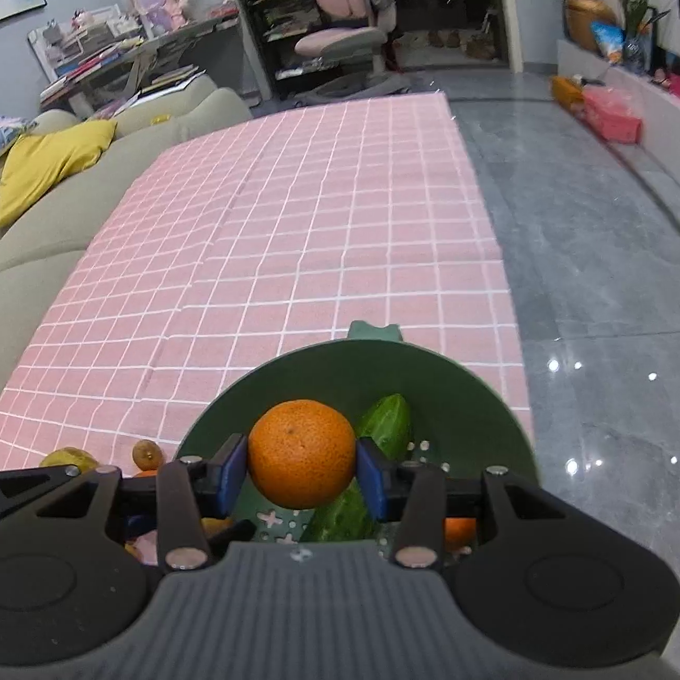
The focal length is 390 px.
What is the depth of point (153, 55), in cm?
125.1
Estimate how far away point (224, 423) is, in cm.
23.0
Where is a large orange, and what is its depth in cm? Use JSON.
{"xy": [301, 447], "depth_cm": 12.8}
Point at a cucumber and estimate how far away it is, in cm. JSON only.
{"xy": [341, 520], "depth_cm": 20.2}
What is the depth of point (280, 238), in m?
0.45
